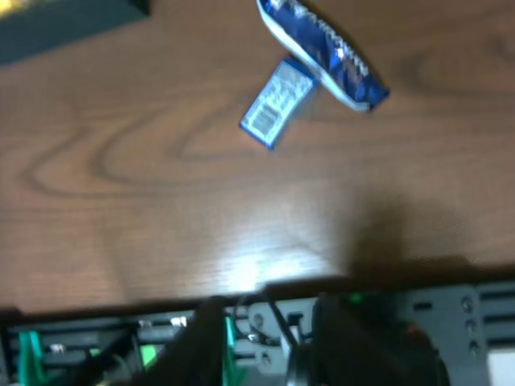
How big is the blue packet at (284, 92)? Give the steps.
True size ≈ 7.5 cm
Opposite edges: (254, 136), (303, 66)
Apparent size = √((303 - 254)² + (136 - 66)²) = 85 px
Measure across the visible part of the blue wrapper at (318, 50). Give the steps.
True size ≈ 3.8 cm
Opposite edges: (305, 65), (336, 32)
Apparent size = √((336 - 305)² + (65 - 32)²) = 45 px
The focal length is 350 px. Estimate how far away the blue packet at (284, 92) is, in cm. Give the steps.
Depth = focal length × true size / apparent size = 350 × 7.5 / 85 = 30.9 cm
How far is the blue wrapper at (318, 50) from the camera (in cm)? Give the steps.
Depth = focal length × true size / apparent size = 350 × 3.8 / 45 = 29.6 cm
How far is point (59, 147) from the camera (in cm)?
39.2
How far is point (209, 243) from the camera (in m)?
0.36
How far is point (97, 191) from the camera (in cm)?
38.6
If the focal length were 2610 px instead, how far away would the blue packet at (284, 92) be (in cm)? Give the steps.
Depth = focal length × true size / apparent size = 2610 × 7.5 / 85 = 230.3 cm
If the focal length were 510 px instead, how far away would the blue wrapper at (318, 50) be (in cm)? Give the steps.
Depth = focal length × true size / apparent size = 510 × 3.8 / 45 = 43.1 cm
